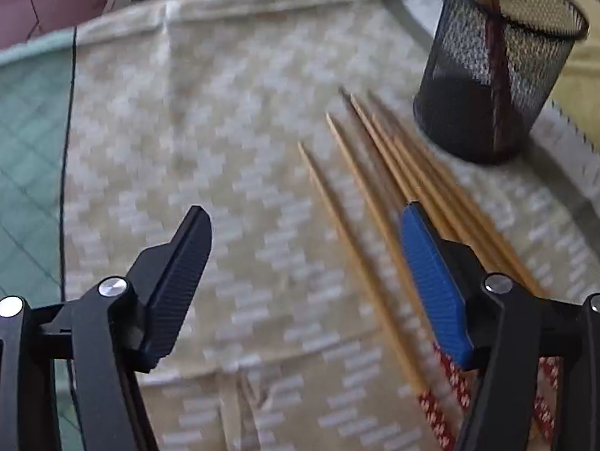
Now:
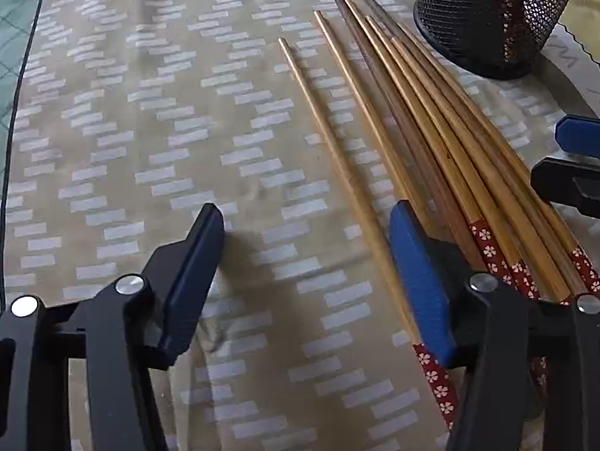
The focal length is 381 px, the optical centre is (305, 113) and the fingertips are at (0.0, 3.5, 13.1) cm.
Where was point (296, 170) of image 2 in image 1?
[317, 262]
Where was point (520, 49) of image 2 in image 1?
[508, 140]
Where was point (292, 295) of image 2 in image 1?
[319, 362]
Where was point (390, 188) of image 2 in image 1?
[395, 273]
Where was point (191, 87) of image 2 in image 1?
[223, 190]
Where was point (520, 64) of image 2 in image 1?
[509, 149]
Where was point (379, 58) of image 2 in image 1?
[382, 158]
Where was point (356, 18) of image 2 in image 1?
[362, 119]
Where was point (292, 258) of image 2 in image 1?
[318, 333]
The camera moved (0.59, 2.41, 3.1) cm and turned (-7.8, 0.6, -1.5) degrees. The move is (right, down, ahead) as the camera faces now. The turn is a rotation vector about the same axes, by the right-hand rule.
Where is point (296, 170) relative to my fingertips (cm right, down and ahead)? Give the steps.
In image 1: (317, 262)
Lens distortion: too large to triangulate
Depth by eye ≈ 14.1 cm
Right of the camera = (x - centre x) * depth / focal length = (296 - 305) * 14.1 / 381 = -0.3 cm
Down from the camera = (y - centre y) * depth / focal length = (170 - 113) * 14.1 / 381 = 2.1 cm
Offset = (right, down, depth) - fingertips = (-0.3, 2.1, 14.1) - (0.0, 3.5, 13.1) = (-0.3, -1.4, 1.0) cm
Between the fingers? maybe
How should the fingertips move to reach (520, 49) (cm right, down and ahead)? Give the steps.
In image 1: (508, 140)
Lens distortion: too large to triangulate
Depth by eye ≈ 16.9 cm
Right of the camera ≈ 10.9 cm
Down from the camera ≈ -3.3 cm
Offset = (right, down, depth) - fingertips = (10.9, -3.3, 16.9) - (0.0, 3.5, 13.1) = (10.9, -6.8, 3.8) cm
Between the fingers? no
